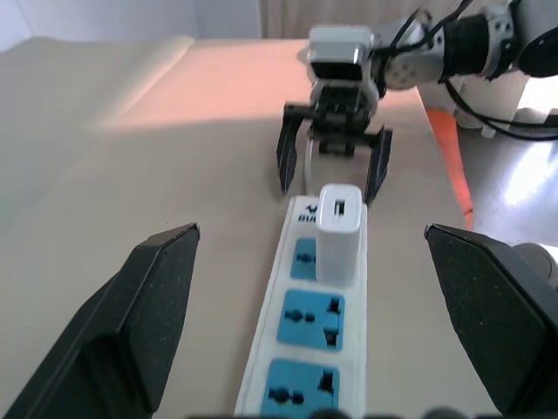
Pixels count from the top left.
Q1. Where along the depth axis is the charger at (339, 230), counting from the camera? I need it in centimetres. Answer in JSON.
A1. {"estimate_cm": 17.3}

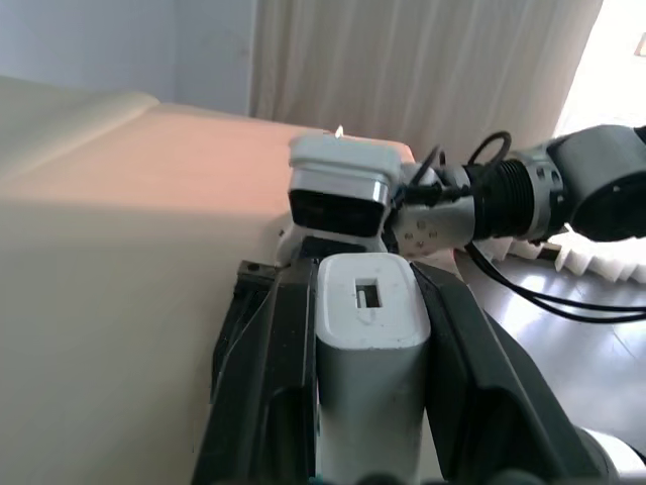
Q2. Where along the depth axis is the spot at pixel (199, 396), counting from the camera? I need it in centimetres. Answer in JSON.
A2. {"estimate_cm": 19.5}

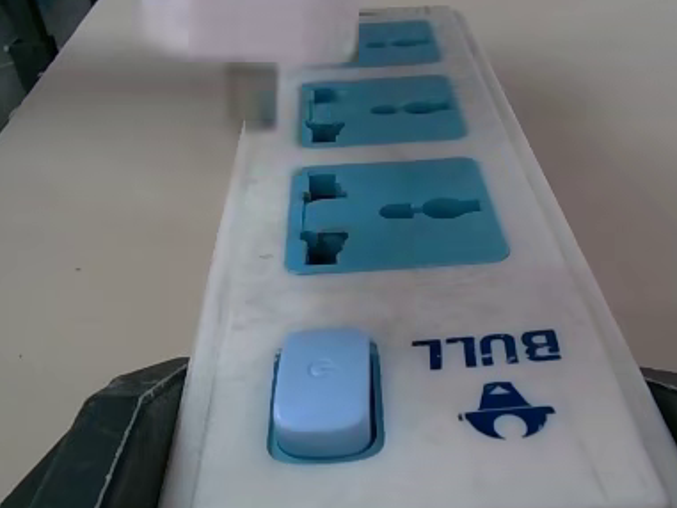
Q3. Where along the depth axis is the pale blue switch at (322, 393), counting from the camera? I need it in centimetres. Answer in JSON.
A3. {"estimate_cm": 7.3}

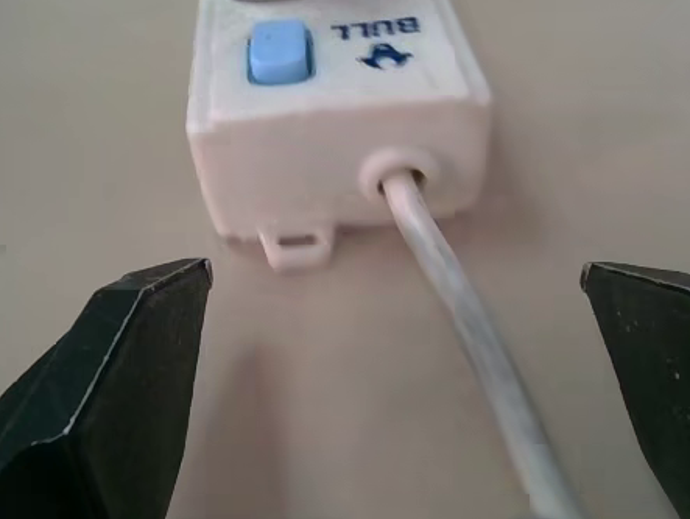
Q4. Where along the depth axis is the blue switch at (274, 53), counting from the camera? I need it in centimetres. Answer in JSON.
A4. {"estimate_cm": 11.5}

